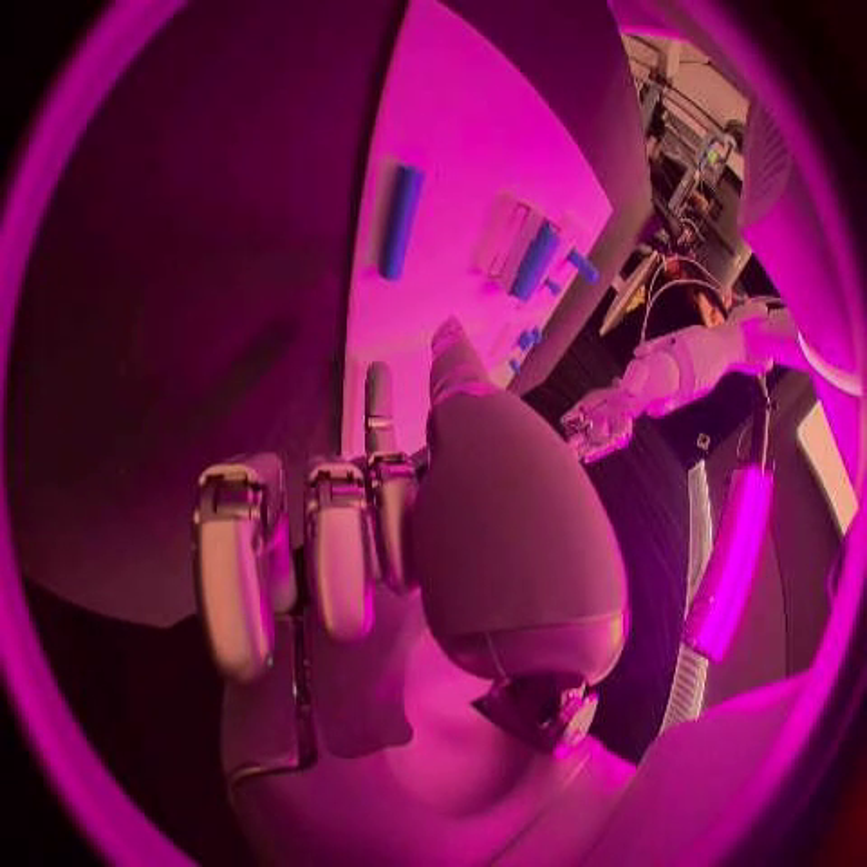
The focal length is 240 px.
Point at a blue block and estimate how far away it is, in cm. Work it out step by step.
Pixel: (542, 248)
Edges: (518, 296), (552, 228)
Apparent size = √((552 - 518)² + (296 - 228)²) = 76 px
Physical size ≈ 5.8 cm
Distance from the camera = focal length × physical size / apparent size = 240 × 5.8 / 76 = 18.3 cm
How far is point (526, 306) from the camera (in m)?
0.282
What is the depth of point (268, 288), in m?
0.098
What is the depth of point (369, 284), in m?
0.133
